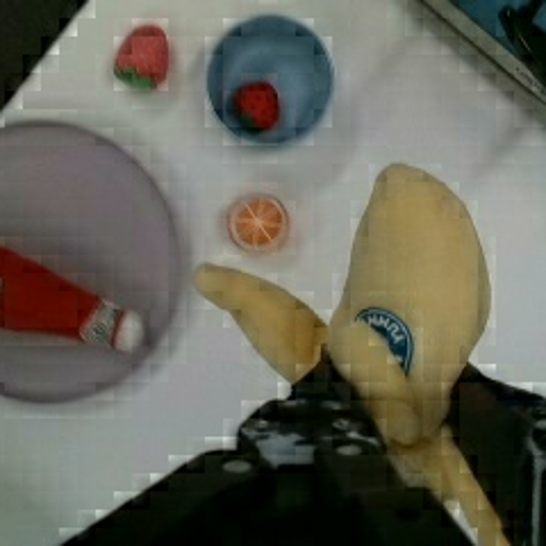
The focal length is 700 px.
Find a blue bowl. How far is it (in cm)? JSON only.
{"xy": [271, 51], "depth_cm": 60.6}
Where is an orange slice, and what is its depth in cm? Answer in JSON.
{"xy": [249, 228], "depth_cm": 60.1}
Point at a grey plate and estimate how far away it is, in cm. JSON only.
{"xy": [37, 187], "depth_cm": 61.0}
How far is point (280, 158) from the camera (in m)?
0.62
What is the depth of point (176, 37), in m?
0.61
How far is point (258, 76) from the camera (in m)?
0.61
